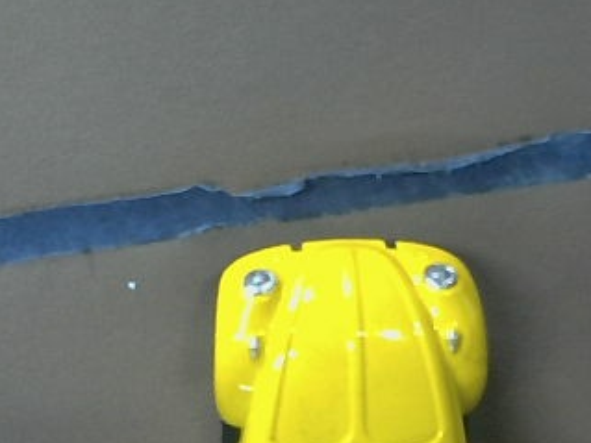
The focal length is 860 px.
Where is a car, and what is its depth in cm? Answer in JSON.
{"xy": [349, 338], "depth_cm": 14.2}
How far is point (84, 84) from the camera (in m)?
0.161
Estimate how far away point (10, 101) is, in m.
0.160
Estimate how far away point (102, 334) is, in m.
0.164
